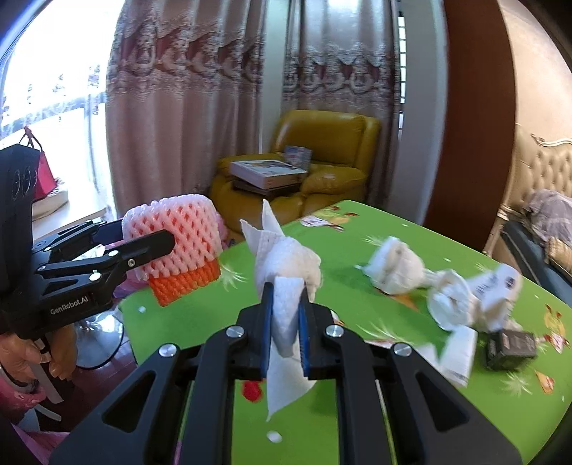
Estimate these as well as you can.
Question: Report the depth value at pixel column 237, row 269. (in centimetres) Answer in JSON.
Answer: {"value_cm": 32.6}

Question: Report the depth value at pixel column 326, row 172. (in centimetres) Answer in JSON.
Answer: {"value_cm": 107.6}

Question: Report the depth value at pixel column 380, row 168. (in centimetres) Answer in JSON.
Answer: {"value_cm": 157.9}

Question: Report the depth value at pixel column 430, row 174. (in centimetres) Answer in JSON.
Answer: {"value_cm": 122.7}

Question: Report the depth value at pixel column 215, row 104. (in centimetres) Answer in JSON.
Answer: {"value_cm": 126.5}

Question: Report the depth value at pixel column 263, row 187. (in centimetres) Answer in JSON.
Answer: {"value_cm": 111.7}

